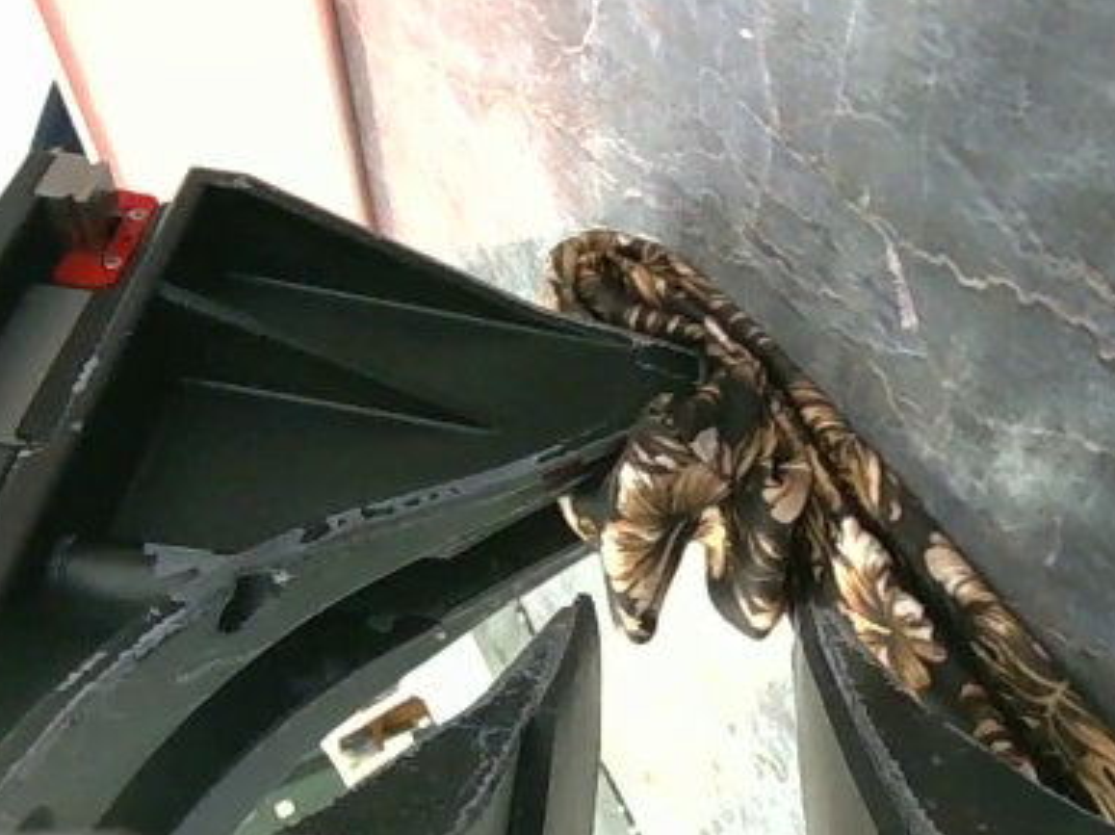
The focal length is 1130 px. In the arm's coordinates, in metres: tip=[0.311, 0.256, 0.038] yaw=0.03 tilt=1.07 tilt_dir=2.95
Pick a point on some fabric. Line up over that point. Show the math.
Fabric: at (749, 466)
Spot straight below the gripper: (838, 575)
Gap right in the picture: about -0.018 m
Gap up in the picture: about 0.009 m
Picture right, in the arm's axes = (cos(yaw), sin(yaw)) = (cos(0.03), sin(0.03)) = (1.000, 0.030)
Picture up, in the arm's axes = (-sin(yaw), cos(yaw)) = (-0.030, 1.000)
Move = gap right * picture right + gap up * picture up = -0.018 * (1.000, 0.030) + 0.009 * (-0.030, 1.000) = (-0.018, 0.008) m
Target = tip + move = (0.311, 0.256) + (-0.018, 0.008) = (0.293, 0.264) m
Length of the move = sqrt((-0.018)^2 + 0.008^2) = 0.01970 m
Already lined up (within 0.02 m)? 0.01970 < 0.02, so yes
